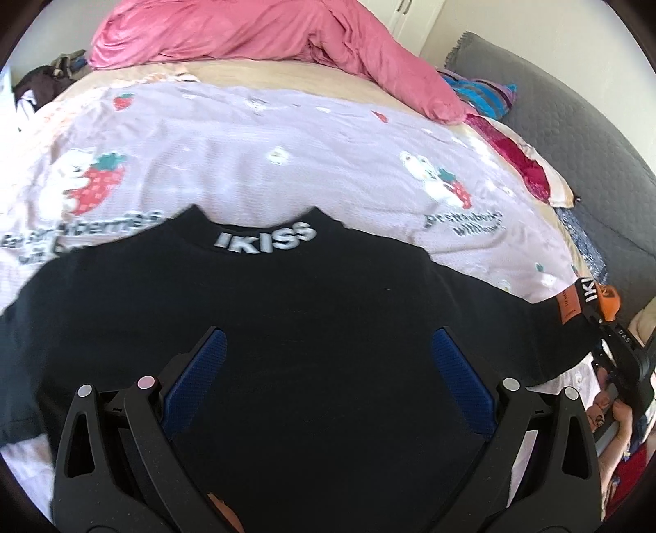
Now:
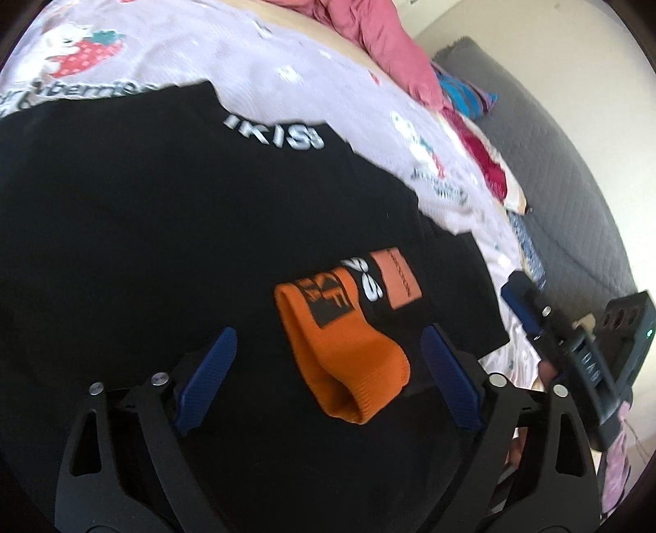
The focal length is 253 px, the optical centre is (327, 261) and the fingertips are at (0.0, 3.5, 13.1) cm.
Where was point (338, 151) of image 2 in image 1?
[330, 234]
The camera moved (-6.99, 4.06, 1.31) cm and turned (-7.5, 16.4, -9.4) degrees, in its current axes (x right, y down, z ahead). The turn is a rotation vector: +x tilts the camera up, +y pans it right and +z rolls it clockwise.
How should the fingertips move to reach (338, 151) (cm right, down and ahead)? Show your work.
Match in image 1: (330, 234)
Lens distortion: small
Corrected for the turn = (330, 234) rotated by (7.5, -16.4, 9.4) degrees = (263, 193)
Shift in x = 263 − 338 = -75 px
Pixels from centre = 263 − 327 = -64 px
Depth = (focal length × move right − pixels from centre × move ahead) / shift = (253 × (-6.99) − (-64) × 1.31) / (-75) = (-1768.47 − (-83.84)) / (-75) = -1684.63 / (-75) = 22.5 cm
Right of the camera ≈ 1.0 cm
Down from the camera ≈ -10.4 cm
Offset = (right, down, depth) − fingertips = (1.0, -10.4, 22.5) − (0.0, 3.5, 13.1) = (1.0, -13.9, 9.4) cm
Between the fingers? no
